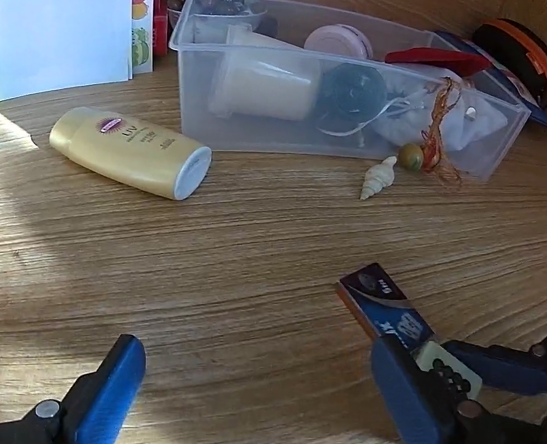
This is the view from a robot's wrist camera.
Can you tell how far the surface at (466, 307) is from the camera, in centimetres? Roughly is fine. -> 17 centimetres
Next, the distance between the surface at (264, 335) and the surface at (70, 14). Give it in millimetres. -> 291 millimetres
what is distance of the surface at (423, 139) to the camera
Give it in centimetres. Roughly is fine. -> 23 centimetres
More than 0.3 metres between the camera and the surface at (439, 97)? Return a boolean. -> false
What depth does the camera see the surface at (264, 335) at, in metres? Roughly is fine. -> 0.14 metres
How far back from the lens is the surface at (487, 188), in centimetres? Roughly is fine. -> 26 centimetres
